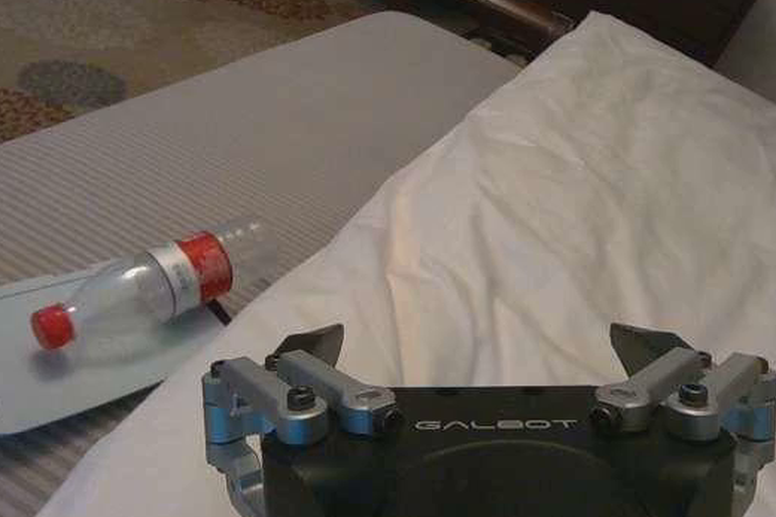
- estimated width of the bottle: 6.3 centimeters.
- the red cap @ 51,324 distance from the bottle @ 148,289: 7.1 centimeters.
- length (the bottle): 20.8 centimeters.
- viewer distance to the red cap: 43.0 centimeters.
